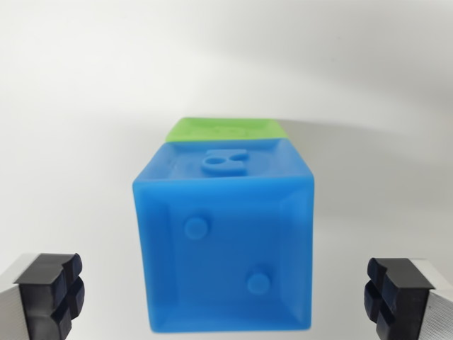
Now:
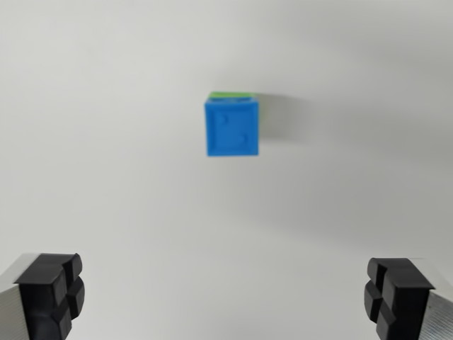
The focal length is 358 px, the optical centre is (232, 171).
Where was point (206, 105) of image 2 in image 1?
[139, 186]
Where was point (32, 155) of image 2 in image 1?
out of view
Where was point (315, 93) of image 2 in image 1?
[415, 119]
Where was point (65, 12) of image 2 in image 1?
out of view
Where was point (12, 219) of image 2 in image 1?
out of view
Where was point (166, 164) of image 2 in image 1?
[93, 265]
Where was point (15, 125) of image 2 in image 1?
out of view
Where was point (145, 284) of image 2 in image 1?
out of view
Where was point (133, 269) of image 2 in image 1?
out of view
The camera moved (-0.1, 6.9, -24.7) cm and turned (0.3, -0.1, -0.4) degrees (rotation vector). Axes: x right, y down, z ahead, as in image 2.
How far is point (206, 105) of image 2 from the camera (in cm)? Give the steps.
Same point in image 1: (139, 186)
Lens distortion: small
Without the rotation = (139, 186) rotated by (-0.3, 0.1, 0.4) degrees = (140, 187)
Parallax in y = 187 − 105 = 82 px
Pixels from centre = 187 − 171 = 16 px
Depth = (focal length × move down − pixels from centre × move ahead) ÷ parallax = (358 × 6.9 − 16 × (-24.7)) ÷ 82 = (2470.2 − (-395.2)) ÷ 82 = 2865.4 ÷ 82 = 34.9 cm
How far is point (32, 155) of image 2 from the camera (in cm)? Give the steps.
Same point in image 1: out of view, so can't triangulate
Estimated depth ≈ 47.6 cm
